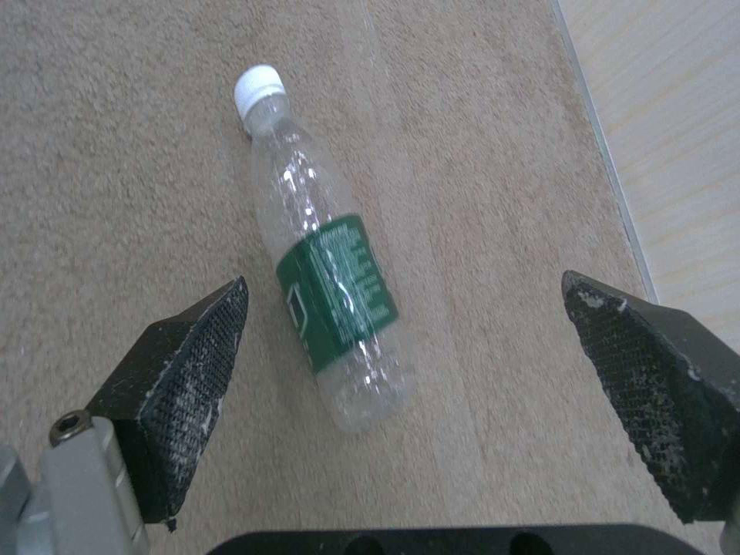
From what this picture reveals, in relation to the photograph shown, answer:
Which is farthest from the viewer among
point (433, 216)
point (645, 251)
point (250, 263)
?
point (645, 251)

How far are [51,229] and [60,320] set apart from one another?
0.034 m

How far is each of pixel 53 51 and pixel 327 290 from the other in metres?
0.173

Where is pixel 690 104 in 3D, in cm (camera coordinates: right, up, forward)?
(42.2, 17.4, 49.5)

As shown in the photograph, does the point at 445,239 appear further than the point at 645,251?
No

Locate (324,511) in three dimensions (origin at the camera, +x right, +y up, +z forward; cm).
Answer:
(-2.7, -10.2, 22.0)

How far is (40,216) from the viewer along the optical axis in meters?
0.180

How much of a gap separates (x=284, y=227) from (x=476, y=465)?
199 mm

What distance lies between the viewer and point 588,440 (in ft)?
1.239

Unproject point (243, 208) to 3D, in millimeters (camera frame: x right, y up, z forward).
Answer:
(-80, 34, 237)

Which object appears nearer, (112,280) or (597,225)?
(112,280)

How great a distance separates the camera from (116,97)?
0.690 ft

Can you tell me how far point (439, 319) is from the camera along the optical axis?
0.305m

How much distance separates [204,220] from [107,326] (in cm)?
6.5

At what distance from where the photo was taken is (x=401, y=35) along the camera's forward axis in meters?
0.362

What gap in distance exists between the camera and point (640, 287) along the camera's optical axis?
1.720ft

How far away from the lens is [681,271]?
0.525 metres

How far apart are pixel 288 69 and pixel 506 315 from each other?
0.811 ft

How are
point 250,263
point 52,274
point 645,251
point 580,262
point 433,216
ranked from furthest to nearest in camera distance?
point 645,251, point 580,262, point 433,216, point 250,263, point 52,274

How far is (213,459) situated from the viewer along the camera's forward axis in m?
0.196

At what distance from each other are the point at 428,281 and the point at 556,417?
6.65 inches

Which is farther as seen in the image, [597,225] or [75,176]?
[597,225]

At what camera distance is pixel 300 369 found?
0.235 m
